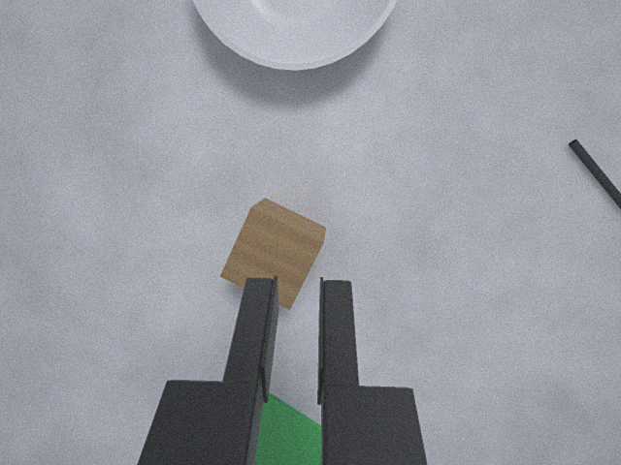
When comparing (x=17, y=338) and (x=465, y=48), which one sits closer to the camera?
(x=465, y=48)

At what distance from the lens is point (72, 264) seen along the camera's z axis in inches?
10.76

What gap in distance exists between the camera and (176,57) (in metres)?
0.24

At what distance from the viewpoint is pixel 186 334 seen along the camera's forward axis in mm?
278

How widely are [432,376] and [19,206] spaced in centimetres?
28.7

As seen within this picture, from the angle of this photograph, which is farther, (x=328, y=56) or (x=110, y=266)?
(x=110, y=266)

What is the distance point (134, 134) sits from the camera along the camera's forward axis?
0.25m

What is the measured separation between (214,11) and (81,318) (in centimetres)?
21.1

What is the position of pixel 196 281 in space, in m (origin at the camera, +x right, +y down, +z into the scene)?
(-0.074, 0.032, 0.270)

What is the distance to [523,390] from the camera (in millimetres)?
271

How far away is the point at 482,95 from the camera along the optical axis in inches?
9.32

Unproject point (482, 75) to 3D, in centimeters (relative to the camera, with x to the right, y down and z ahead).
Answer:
(9.6, -8.8, 23.5)

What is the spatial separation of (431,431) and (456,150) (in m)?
0.18

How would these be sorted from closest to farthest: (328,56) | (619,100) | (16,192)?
(328,56) < (619,100) < (16,192)

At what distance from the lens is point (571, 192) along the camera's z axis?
0.801ft

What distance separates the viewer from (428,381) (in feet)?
0.90

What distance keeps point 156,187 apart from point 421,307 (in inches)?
7.16
